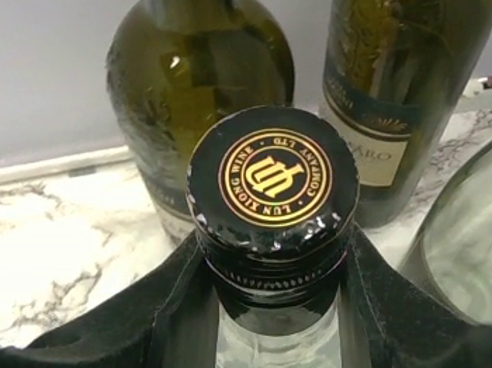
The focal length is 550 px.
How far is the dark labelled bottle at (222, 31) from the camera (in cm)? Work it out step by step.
Actual size: about 6.1 cm
Edge pixels: (117, 31), (281, 31)
Apparent size = 281 - 117 = 164 px
Distance from the camera = focal length * actual size / apparent size = 550 * 6.1 / 164 = 20.5 cm
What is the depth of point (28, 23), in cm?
30.9
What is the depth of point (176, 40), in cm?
18.6
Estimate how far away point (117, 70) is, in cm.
20.3
